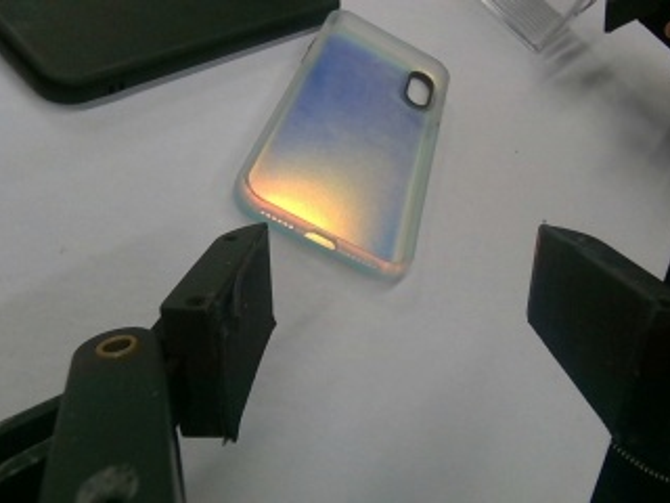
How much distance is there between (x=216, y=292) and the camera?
74mm

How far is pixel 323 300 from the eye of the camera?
0.544 ft

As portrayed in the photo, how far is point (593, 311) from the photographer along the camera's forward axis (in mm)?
81

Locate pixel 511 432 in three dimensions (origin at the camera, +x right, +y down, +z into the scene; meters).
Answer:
(0.068, 0.069, 0.170)

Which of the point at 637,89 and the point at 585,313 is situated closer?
the point at 585,313

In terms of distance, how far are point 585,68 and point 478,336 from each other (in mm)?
292

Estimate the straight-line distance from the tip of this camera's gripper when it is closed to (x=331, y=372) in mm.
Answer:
60

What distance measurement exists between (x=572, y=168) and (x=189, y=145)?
0.229 meters

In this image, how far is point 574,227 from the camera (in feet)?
0.815

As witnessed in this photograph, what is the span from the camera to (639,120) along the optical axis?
353 millimetres

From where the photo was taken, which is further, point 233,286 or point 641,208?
point 641,208

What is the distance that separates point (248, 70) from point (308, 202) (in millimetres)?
73

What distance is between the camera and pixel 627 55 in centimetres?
40.9

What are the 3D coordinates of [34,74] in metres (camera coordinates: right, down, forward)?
(-0.101, -0.060, 0.157)

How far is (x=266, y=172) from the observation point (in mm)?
184

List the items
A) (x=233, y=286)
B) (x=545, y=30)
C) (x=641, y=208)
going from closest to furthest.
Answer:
(x=233, y=286) < (x=641, y=208) < (x=545, y=30)

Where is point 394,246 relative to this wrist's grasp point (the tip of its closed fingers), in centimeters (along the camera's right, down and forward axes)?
(1.0, -0.4, 8.0)

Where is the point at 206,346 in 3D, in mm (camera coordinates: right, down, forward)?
(-20, 15, 71)

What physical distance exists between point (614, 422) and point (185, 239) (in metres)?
0.132

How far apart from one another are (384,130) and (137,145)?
0.372ft

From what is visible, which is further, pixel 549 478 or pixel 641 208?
pixel 641 208

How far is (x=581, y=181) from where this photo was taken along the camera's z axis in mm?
274

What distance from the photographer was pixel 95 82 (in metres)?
0.165

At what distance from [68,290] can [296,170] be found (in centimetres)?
9.4

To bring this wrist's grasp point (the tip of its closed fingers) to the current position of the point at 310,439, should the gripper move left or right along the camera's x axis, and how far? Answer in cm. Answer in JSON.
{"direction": "left", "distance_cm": 2.2}

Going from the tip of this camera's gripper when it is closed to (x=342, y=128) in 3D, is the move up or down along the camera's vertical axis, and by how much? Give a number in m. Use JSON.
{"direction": "up", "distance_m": 0.060}

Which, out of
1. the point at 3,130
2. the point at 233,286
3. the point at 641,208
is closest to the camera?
the point at 233,286
